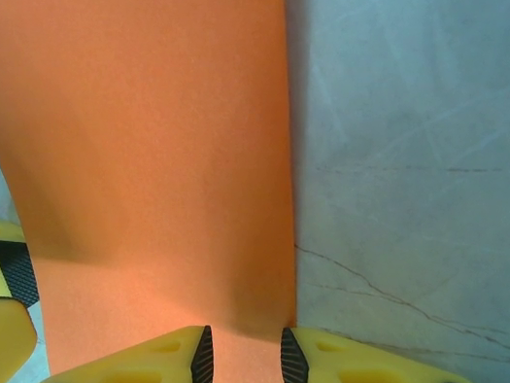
I need the distance from the fingertips to the orange sheet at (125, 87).

Approx. 6.6 centimetres

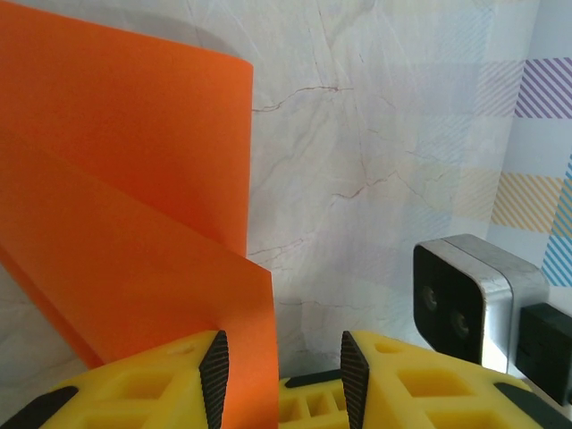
I need the distance from the fingertips to the orange sheet at (149, 98).

Approx. 6.9 centimetres

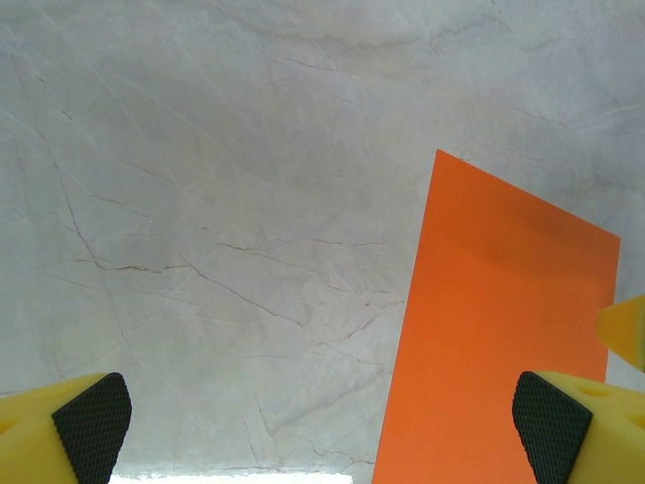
I need the distance from the fingertips to the orange sheet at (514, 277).

Approx. 20.7 centimetres

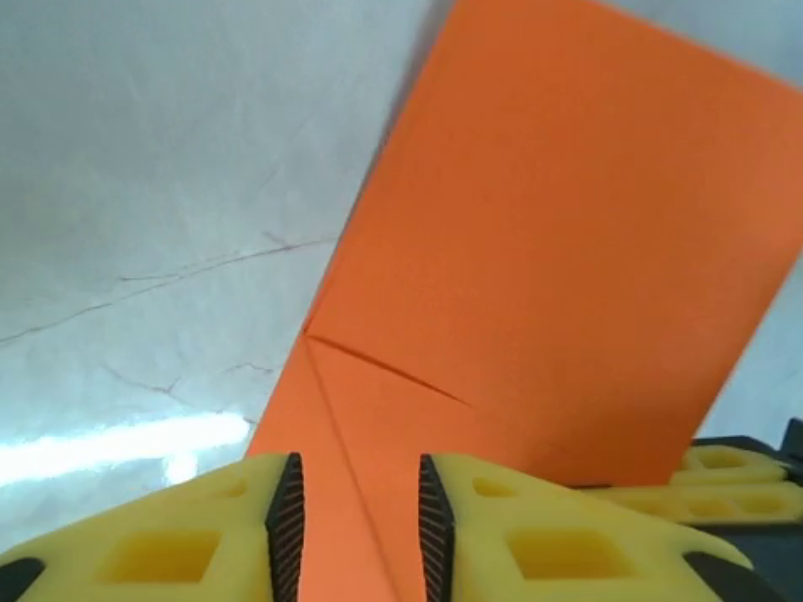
I need the distance from the fingertips to the orange sheet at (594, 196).

Approx. 9.1 centimetres

